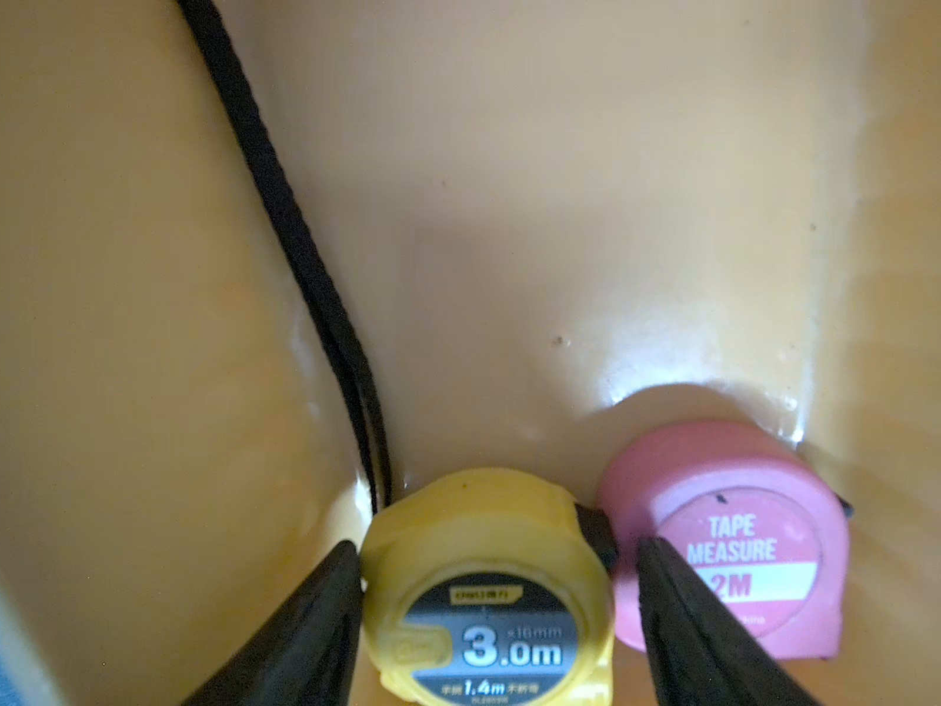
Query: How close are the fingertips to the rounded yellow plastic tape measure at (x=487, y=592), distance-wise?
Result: 1.0 centimeters.
